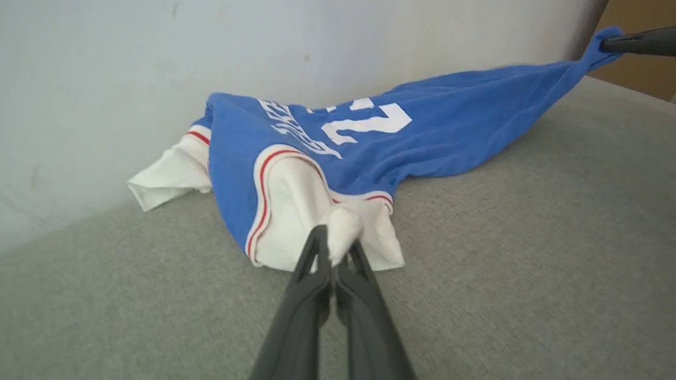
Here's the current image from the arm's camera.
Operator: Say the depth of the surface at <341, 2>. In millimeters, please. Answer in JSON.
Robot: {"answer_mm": 401}
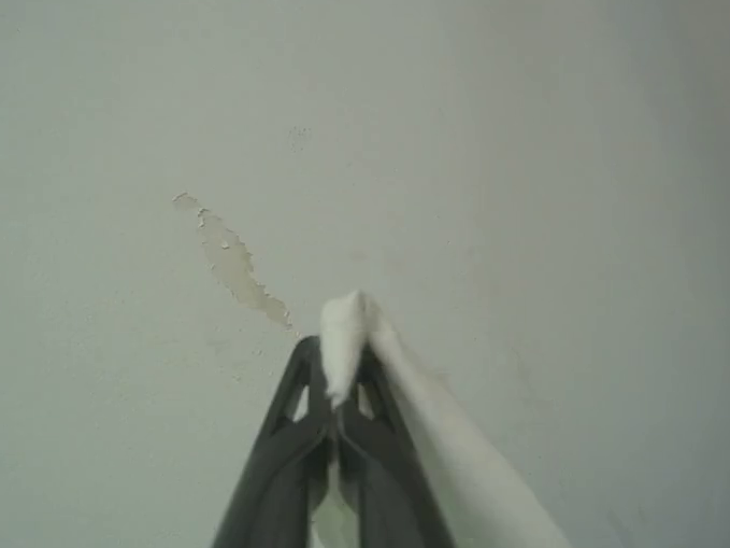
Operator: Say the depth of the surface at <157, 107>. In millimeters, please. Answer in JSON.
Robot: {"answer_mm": 277}
